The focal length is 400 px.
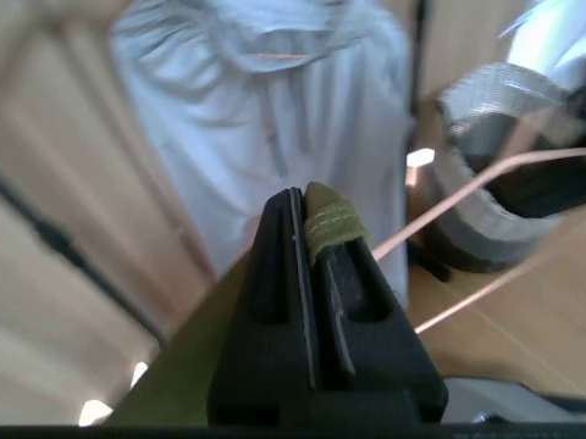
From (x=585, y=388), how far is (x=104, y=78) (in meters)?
1.384

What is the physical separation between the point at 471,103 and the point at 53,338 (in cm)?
127.5

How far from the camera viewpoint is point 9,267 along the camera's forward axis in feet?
2.490

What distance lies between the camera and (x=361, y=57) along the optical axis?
1.638 feet

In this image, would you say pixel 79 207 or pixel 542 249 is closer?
pixel 79 207

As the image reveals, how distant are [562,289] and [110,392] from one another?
140.8cm

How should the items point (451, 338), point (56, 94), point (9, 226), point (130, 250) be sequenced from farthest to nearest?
point (451, 338), point (130, 250), point (9, 226), point (56, 94)

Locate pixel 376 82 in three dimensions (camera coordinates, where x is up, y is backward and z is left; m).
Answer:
(0.178, -0.515, -0.107)

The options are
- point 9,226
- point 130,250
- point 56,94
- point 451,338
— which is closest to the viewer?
point 56,94

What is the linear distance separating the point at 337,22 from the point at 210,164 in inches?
15.86

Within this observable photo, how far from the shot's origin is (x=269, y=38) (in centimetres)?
52.9

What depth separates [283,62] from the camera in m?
0.524

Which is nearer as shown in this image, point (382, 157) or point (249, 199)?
point (382, 157)

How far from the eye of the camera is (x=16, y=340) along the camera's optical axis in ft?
2.611

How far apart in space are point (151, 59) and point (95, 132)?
16.3 centimetres

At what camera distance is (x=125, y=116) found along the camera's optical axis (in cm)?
66.5

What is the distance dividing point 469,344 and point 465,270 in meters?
0.233

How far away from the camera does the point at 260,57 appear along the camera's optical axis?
1.757ft

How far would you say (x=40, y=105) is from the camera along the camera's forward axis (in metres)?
0.596

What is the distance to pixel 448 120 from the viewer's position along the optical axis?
1.068 meters

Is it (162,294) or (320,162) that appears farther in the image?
(162,294)

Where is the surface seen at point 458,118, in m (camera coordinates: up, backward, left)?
(0.289, -1.149, -0.469)

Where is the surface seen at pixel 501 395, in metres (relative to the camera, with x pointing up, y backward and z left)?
(-0.370, -0.848, -0.435)
